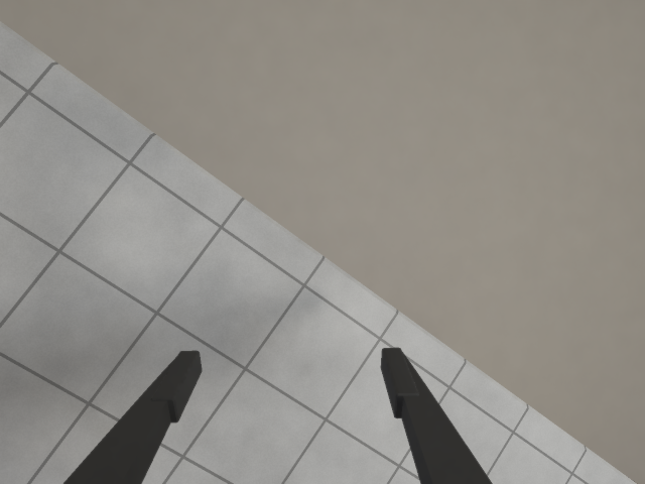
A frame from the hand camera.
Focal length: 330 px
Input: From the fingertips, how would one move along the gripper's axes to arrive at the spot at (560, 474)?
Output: Right by 17.2 cm / down by 13.0 cm / forward by 4.5 cm
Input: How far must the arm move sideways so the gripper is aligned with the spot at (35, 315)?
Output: Left by 12.9 cm
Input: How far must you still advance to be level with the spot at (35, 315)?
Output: 3.7 cm
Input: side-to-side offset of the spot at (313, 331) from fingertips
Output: Right by 0.9 cm
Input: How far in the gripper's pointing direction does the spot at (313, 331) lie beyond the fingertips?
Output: 5.2 cm
